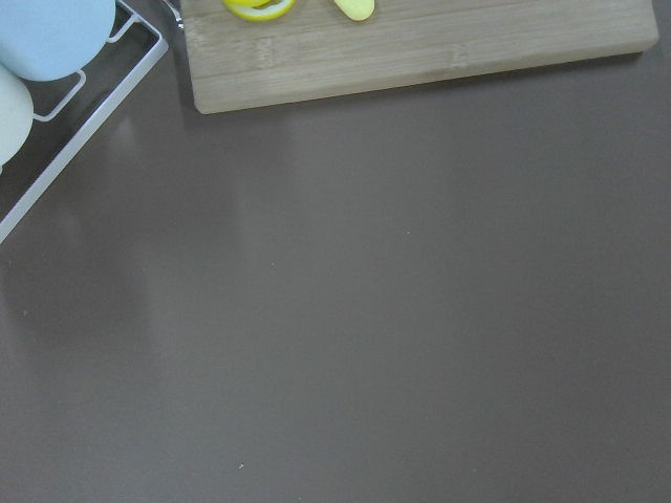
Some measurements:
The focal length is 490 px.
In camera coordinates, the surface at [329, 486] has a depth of 33.9 centimeters.
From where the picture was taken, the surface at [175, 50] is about 35.3 centimeters away.
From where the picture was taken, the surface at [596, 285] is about 34.7 centimeters away.
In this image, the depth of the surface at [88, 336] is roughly 34.3 centimeters.
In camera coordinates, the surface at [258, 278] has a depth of 34.6 centimeters.
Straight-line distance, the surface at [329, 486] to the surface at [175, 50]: 32.9 centimeters.
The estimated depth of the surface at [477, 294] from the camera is 34.6 centimeters.
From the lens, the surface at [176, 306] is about 34.4 centimeters away.
